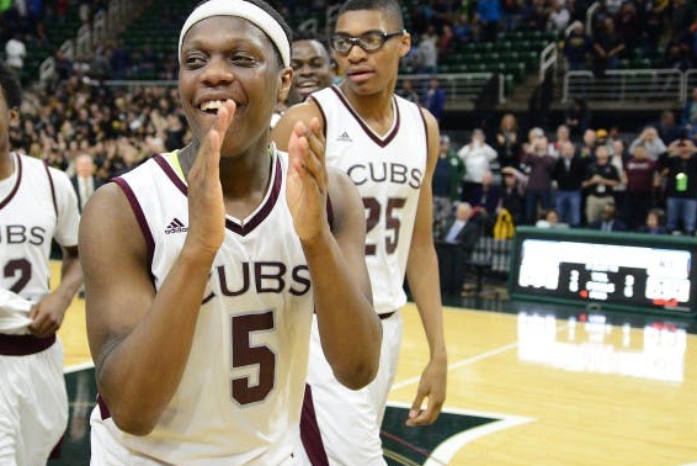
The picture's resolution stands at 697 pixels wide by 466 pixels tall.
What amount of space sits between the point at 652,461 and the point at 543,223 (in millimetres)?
7835

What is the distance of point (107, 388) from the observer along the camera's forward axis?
5.94 ft

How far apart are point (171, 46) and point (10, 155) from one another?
21989mm

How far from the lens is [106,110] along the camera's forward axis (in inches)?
824

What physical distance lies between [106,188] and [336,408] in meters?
1.65

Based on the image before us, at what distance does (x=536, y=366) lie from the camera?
8.81 meters

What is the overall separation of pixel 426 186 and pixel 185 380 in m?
2.18

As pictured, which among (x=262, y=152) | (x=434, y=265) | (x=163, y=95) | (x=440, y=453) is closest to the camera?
(x=262, y=152)

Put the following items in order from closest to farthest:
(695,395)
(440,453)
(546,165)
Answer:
(440,453)
(695,395)
(546,165)

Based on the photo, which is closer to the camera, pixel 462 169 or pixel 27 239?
pixel 27 239

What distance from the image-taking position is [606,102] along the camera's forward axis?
18.3m

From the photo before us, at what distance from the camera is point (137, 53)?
24.6 meters

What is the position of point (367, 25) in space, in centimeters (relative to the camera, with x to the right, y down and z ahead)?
(8, -84, 378)

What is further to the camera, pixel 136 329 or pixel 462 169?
pixel 462 169

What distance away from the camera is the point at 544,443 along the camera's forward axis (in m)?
6.43

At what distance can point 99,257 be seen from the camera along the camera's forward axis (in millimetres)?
1937

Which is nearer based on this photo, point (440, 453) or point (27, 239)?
point (27, 239)

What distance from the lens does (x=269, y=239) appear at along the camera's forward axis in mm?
2053

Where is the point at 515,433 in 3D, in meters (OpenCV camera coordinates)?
(1.16, 1.41, 6.63)

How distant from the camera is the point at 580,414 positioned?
7.19 meters

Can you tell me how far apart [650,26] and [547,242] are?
8.09 metres

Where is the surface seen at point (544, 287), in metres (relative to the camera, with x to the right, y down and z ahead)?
(2.63, 0.74, 12.76)

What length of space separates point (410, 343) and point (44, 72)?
17.7 metres
